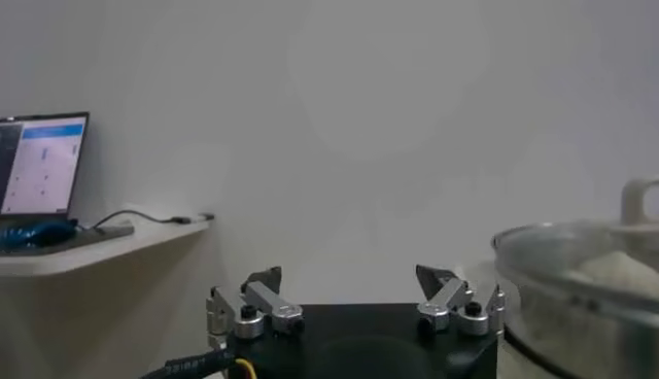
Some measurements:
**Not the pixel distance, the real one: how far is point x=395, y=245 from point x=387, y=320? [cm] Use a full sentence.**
The direct distance between point x=395, y=245 and point x=387, y=320 works out to 49.6 centimeters.

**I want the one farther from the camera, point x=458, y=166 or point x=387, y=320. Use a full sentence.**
Of the two, point x=458, y=166 and point x=387, y=320, the farther is point x=458, y=166.

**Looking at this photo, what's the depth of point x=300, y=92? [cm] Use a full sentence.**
From the lens, point x=300, y=92 is about 65.6 centimeters away.

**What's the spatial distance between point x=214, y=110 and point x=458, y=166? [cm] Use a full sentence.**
The real-world distance between point x=214, y=110 and point x=458, y=166 is approximately 49.1 centimeters.

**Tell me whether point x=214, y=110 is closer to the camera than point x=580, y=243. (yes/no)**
No

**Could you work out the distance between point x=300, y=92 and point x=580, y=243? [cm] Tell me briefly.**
Straight-line distance, point x=300, y=92 to point x=580, y=243: 50.9 centimeters.

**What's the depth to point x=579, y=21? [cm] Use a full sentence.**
Point x=579, y=21 is at a depth of 55.7 centimeters.

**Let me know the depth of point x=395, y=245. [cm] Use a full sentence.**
The z-distance from the camera to point x=395, y=245 is 64.6 centimeters.

